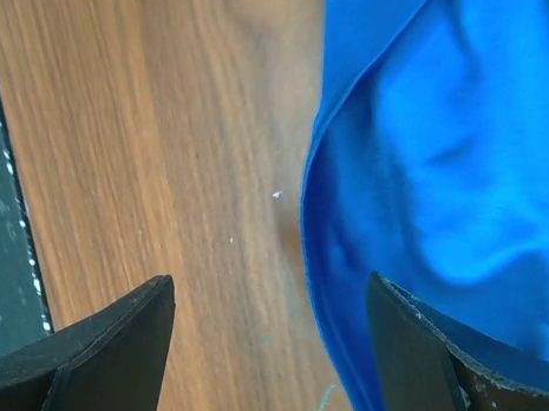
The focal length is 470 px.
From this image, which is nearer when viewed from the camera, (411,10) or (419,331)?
(419,331)

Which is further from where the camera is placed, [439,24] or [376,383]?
[376,383]

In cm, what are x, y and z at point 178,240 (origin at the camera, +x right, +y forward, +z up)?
(-4.5, 21.7, -1.7)

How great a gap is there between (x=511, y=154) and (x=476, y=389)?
101 mm

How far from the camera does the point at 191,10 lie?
0.199 metres

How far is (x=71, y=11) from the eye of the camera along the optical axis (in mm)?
227

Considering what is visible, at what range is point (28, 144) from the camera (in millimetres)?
251

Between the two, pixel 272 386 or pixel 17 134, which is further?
pixel 17 134

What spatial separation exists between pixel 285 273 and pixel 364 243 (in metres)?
0.040

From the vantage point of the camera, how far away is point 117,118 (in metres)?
0.223

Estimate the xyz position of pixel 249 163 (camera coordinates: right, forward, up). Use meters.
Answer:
(-0.010, 0.197, 0.017)

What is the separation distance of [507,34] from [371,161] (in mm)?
57

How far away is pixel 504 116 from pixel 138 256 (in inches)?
6.71

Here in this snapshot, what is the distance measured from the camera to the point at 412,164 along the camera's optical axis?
15.8 cm

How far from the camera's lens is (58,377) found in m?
0.070

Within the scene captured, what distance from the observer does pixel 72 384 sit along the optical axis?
0.074m

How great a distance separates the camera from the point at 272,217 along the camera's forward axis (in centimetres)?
19.5
